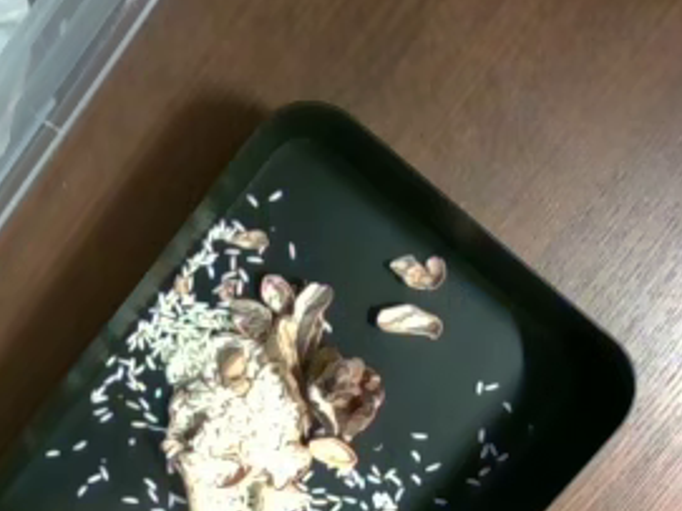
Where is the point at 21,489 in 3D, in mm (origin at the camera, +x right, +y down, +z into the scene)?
(-144, 105, 348)

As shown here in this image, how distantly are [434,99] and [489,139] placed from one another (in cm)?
3.0

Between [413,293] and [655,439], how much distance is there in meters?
0.13

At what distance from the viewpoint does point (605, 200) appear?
37.3cm

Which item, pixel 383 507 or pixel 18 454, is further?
pixel 383 507

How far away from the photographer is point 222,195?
338 millimetres

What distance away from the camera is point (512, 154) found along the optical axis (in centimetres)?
36.7

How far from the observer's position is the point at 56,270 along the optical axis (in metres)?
0.35

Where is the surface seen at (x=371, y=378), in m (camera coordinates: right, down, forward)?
(0.013, 0.054, 0.357)

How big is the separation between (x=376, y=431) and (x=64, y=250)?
0.522ft

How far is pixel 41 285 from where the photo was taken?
13.66 inches

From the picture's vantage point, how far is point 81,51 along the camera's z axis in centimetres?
33.9

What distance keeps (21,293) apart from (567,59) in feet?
0.84

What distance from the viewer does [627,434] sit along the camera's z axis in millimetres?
381

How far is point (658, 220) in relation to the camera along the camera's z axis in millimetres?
376

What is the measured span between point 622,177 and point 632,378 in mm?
91

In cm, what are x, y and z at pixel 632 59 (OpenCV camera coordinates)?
(12.3, -8.3, 37.0)

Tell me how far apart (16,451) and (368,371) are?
15.7cm

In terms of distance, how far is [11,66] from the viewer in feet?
0.81
